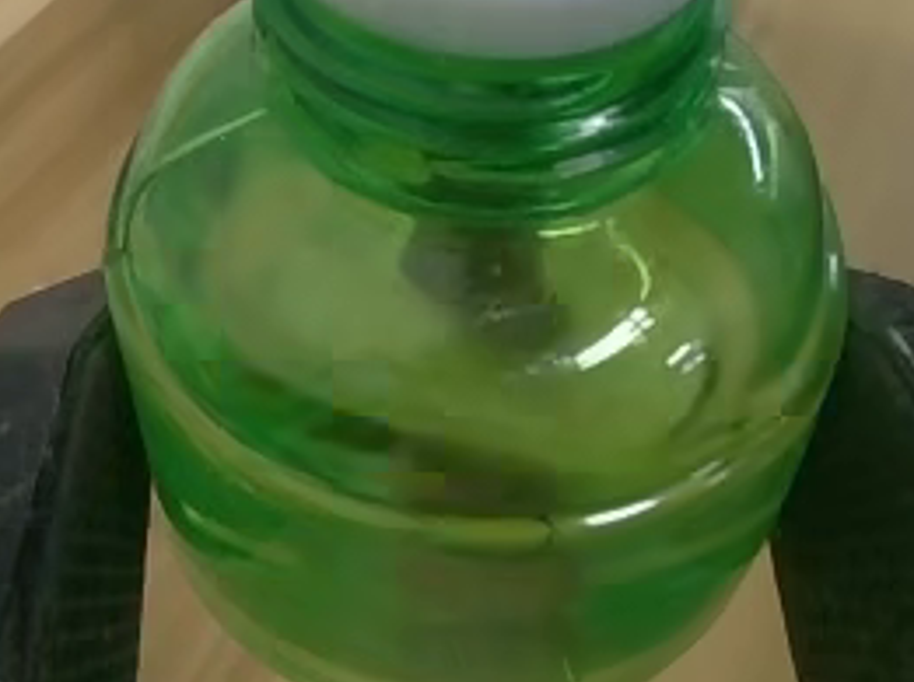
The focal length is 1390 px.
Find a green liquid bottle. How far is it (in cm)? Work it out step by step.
Location: (474, 407)
Edges: (120, 338), (803, 128)
Size in the image = √((803 - 120)² + (338 - 128)²) = 715 px
True size ≈ 3.9 cm
Depth = focal length × true size / size in the image = 1390 × 3.9 / 715 = 7.6 cm
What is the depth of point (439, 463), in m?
0.07
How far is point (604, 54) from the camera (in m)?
0.06
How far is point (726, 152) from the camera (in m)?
0.07
